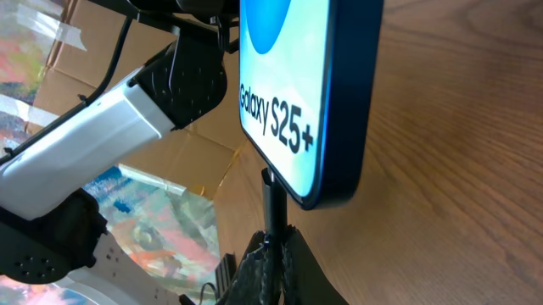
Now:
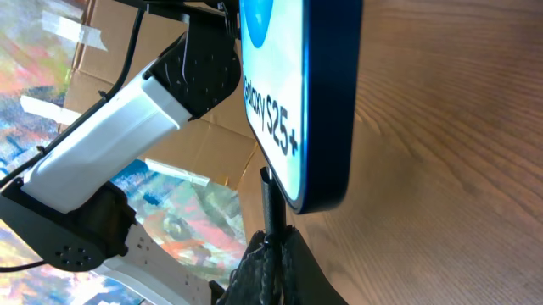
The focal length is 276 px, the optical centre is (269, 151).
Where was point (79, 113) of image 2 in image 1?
[51, 114]
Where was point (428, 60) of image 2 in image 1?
[404, 86]
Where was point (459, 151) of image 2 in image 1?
[430, 174]
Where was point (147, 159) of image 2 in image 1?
[120, 165]
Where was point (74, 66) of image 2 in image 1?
[48, 63]
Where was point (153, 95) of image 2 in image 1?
[137, 103]
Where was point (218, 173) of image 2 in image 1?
[194, 182]
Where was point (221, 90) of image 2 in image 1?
[207, 102]
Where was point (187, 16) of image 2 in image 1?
[177, 28]
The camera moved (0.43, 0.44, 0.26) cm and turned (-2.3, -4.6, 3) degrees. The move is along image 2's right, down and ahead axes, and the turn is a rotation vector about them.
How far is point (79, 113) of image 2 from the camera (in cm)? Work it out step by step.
Match in image 1: (51, 114)
Lens distortion: small
Corrected for the turn = (51, 114) rotated by (2.3, 4.6, -3) degrees = (82, 115)
Parallax in x = 82 - 79 = 3 px, too small to triangulate
Depth ~ 84.7 cm
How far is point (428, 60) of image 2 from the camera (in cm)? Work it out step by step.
Match in image 1: (404, 86)
Lens distortion: small
Corrected for the turn = (404, 86) rotated by (2.3, 4.6, -3) degrees = (430, 63)
Parallax in y = 63 - 60 = 3 px, too small to triangulate
Depth ~ 40.7 cm
